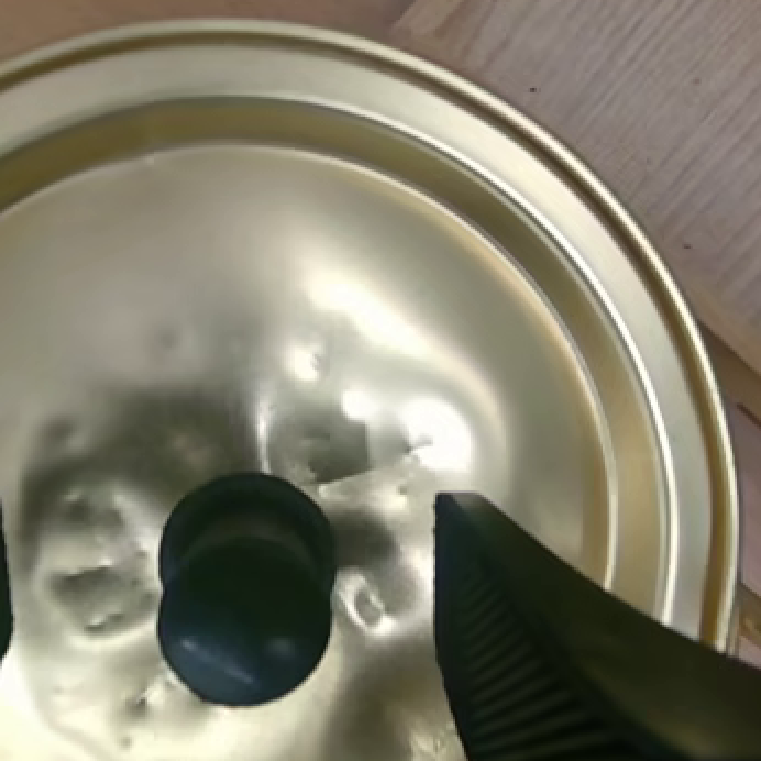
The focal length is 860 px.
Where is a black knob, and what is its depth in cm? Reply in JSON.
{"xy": [245, 583], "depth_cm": 11.3}
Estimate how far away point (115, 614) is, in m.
0.141
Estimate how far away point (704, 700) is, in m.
0.066
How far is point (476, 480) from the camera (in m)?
0.144
